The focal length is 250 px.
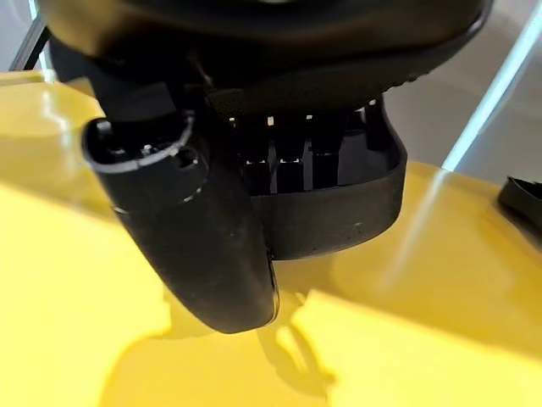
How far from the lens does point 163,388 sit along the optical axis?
9.1 cm

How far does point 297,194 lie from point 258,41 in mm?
41

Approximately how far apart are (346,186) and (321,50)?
0.039 meters

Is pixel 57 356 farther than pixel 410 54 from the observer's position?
Yes

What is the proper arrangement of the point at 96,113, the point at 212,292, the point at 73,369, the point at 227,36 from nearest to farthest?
1. the point at 227,36
2. the point at 212,292
3. the point at 73,369
4. the point at 96,113

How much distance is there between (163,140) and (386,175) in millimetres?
63

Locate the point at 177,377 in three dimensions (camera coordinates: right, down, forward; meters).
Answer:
(-0.035, 0.061, 0.095)

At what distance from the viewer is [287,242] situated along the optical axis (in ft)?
0.269

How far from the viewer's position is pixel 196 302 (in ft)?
0.224

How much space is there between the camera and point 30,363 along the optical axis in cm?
8.9

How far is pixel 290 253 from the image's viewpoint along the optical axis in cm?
8.4

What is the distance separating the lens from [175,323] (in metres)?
0.114

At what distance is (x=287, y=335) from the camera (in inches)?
4.69

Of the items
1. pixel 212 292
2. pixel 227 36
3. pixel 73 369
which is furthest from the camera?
pixel 73 369

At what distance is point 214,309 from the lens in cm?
7.0

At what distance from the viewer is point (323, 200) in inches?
3.02

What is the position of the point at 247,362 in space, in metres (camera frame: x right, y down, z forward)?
(-0.010, 0.062, 0.106)

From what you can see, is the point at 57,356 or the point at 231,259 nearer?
the point at 231,259

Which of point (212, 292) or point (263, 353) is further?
point (263, 353)

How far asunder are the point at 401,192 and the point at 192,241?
0.071 m

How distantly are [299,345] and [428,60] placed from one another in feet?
0.372

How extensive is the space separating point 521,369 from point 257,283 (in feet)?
0.511

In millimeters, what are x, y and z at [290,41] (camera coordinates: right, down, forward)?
(3, -30, 45)
